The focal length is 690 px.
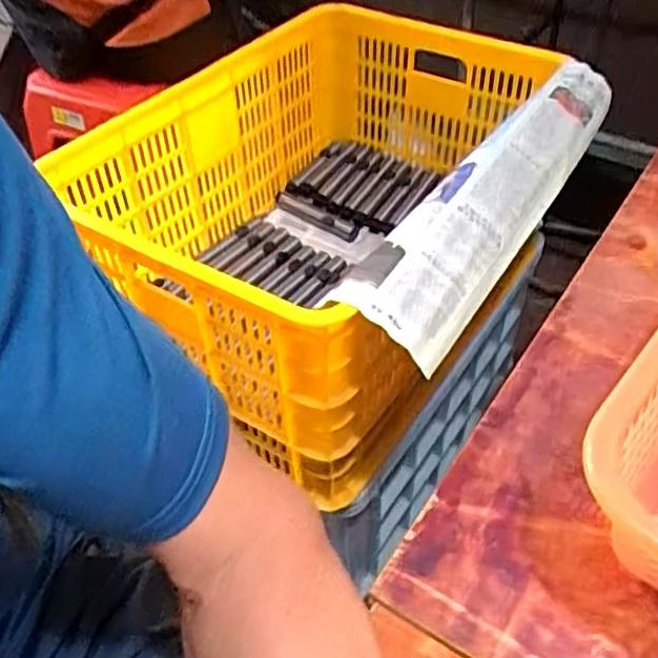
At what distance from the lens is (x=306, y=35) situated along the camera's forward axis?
3.552 ft

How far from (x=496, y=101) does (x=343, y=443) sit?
1.982 feet

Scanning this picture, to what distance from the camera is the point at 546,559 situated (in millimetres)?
378

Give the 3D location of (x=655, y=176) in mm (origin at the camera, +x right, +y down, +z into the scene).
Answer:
(286, -134, 598)

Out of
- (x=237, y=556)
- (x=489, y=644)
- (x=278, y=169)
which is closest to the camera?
(x=237, y=556)

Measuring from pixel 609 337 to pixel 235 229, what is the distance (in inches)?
25.48

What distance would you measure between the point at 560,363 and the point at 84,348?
12.96 inches

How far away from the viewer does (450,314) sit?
0.62 meters

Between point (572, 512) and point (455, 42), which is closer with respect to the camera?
point (572, 512)

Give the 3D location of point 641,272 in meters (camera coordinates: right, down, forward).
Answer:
(0.243, -0.044, 0.530)

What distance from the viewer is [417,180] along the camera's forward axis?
108.1 cm

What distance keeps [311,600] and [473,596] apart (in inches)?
4.25

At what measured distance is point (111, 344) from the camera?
27.7 centimetres

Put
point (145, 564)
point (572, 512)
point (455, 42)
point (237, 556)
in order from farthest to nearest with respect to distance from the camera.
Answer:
point (455, 42)
point (145, 564)
point (572, 512)
point (237, 556)

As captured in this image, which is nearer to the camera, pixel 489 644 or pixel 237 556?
pixel 237 556

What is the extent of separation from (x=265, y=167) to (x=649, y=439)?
802 mm

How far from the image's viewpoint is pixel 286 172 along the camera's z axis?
3.590ft

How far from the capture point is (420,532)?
399mm

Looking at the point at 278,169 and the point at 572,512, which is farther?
the point at 278,169

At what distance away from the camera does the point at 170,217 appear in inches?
37.42

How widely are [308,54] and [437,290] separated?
24.75 inches

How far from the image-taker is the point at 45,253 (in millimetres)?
258

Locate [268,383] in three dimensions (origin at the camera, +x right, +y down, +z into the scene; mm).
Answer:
(-61, 55, 701)
